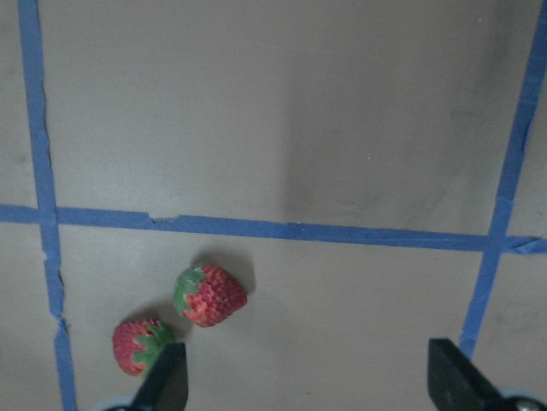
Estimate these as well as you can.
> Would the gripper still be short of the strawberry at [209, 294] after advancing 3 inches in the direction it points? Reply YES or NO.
NO
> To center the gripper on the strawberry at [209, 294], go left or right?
left
